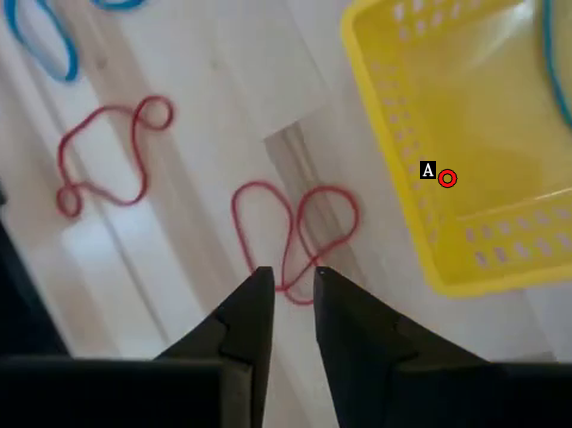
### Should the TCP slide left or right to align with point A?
right

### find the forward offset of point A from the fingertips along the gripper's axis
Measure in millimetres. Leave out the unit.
82

